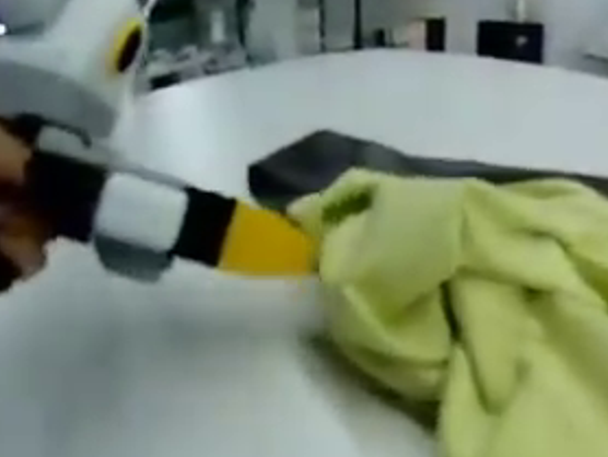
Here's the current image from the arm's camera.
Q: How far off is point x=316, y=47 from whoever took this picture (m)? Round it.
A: 5.61
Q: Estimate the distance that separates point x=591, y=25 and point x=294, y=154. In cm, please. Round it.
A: 290
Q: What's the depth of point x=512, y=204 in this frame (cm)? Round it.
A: 16
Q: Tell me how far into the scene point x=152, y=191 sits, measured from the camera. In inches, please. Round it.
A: 6
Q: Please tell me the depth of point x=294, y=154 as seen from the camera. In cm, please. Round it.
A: 39
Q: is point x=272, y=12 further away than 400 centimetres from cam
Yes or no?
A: Yes
